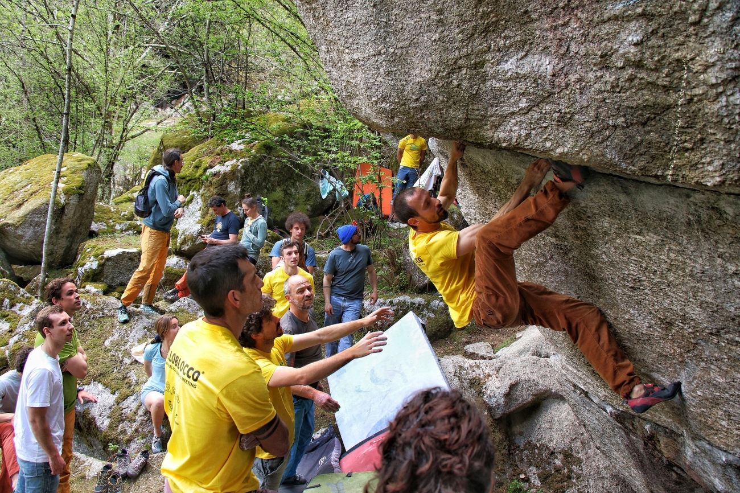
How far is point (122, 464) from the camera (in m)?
5.14
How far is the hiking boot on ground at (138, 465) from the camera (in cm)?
499.0
